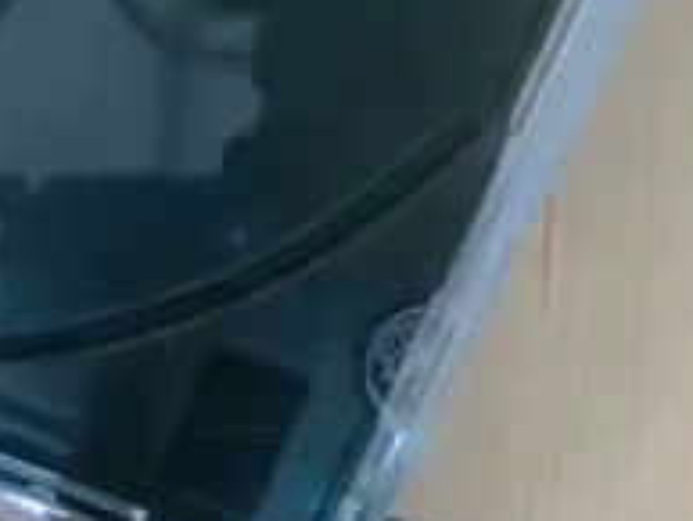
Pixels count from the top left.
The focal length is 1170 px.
Taking depth into account, the spot at pixel x=98, y=195 and the spot at pixel x=274, y=156 are 17 mm apart.
The distance of the spot at pixel x=84, y=479 from the spot at pixel x=504, y=468 is about 40 mm.
A string stretched from the spot at pixel x=622, y=310 to the spot at pixel x=637, y=497 would measure 18 mm.
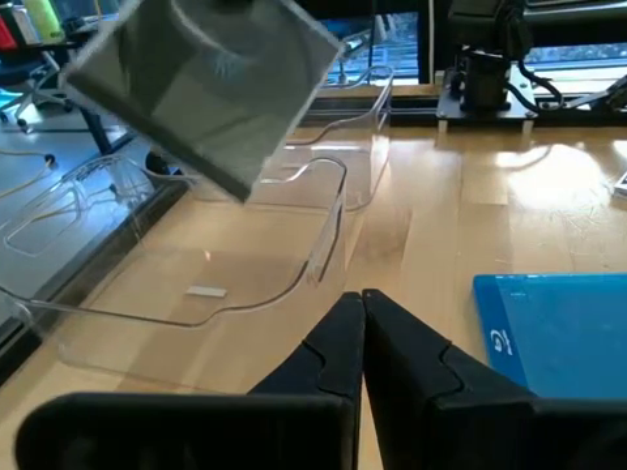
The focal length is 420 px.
Taking depth into account, the spot at pixel x=423, y=404 and the spot at pixel x=472, y=56 are 573 mm apart.
The distance of the spot at pixel x=184, y=218 from the spot at pixel x=478, y=270 is about 322 mm.
A string stretched from the spot at pixel x=541, y=287 to the spot at pixel x=530, y=191 would measure 153 mm.
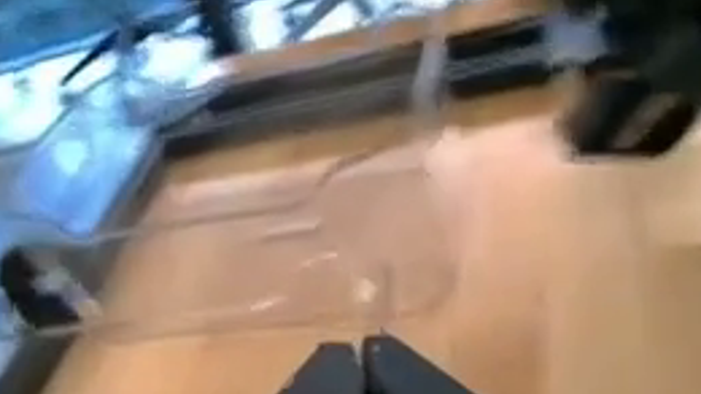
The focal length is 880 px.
Taking depth into account, the spot at pixel x=648, y=392 and the spot at pixel x=567, y=322 are 56 mm apart.
The distance of the spot at pixel x=122, y=198 from the spot at pixel x=489, y=265 is about 281 mm.
A string stretched from the spot at pixel x=486, y=71 to the spot at pixel x=597, y=273 would measure 214 mm.
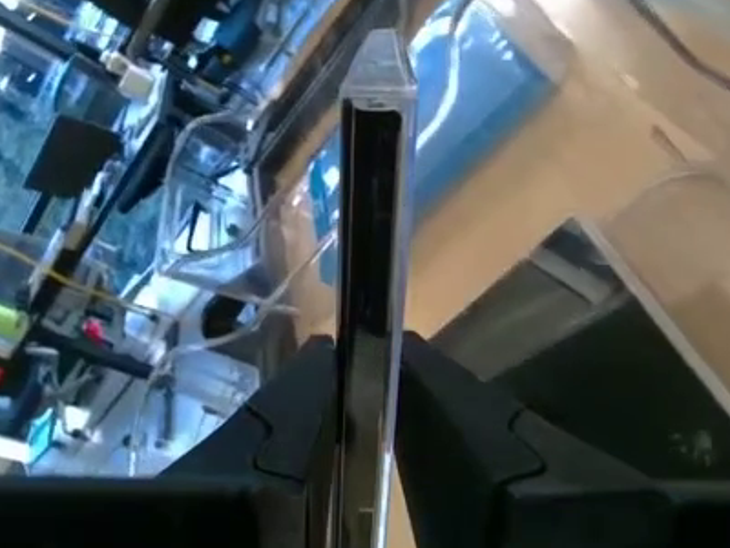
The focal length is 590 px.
Taking depth into account, the spot at pixel x=617, y=183 and the spot at pixel x=139, y=165 are 1611 mm apart.
The distance of the spot at pixel x=519, y=397 from the spot at pixel x=406, y=366 is about 160 mm.
A string stretched from the spot at pixel x=442, y=119 to the spot at pixel x=555, y=114 would measure 88 mm.
